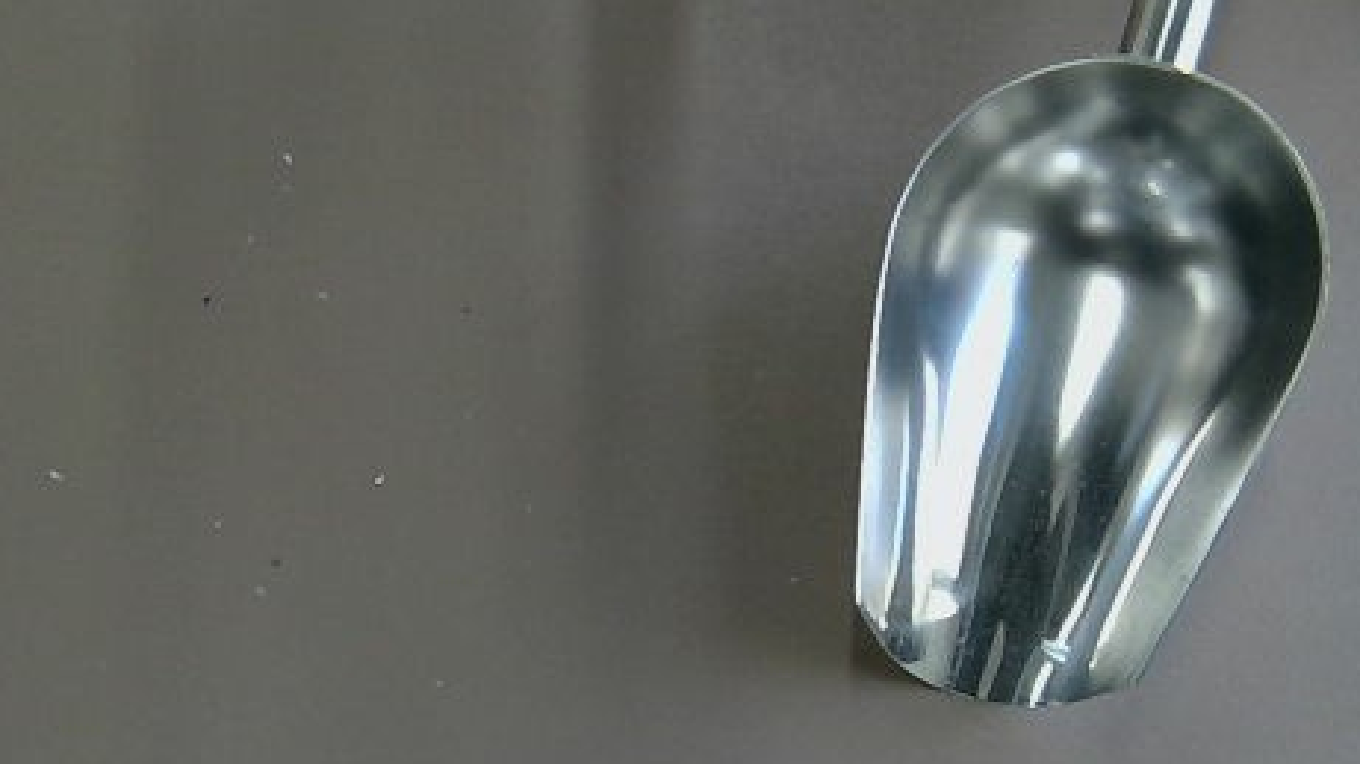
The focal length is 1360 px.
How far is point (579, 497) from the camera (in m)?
0.35
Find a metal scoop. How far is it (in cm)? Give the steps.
Pixel: (1087, 408)
Edge pixels: (896, 216), (1305, 352)
Span in pixels = sqrt((1305 - 896)**2 + (352 - 216)**2) = 431 px
Actual span ~ 9.5 cm
Distance = focal length * actual span / span in pixels = 1360 * 9.5 / 431 = 30.0 cm
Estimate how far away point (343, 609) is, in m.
0.35
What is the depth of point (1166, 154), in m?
0.31
